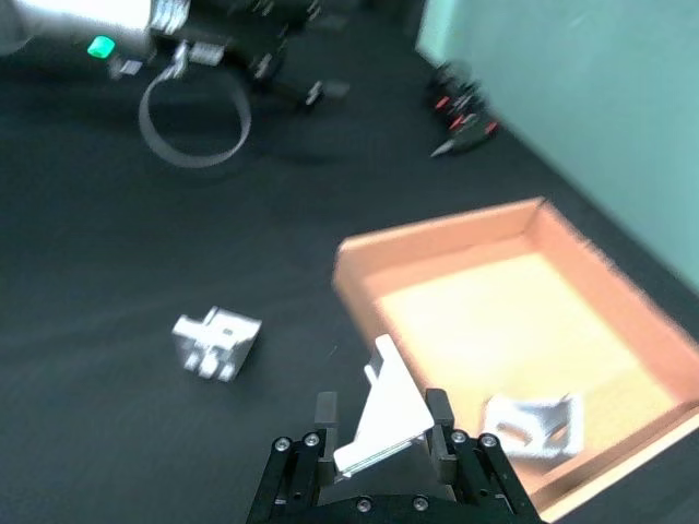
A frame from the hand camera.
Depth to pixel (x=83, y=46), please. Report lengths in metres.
0.310 metres

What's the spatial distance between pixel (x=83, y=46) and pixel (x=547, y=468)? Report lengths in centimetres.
41.8 centimetres

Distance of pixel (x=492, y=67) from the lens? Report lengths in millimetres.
933 millimetres

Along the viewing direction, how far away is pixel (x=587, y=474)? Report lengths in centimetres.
26.0 centimetres

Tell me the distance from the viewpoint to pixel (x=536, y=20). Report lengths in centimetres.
80.9 centimetres

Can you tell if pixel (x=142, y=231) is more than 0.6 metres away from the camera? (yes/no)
no

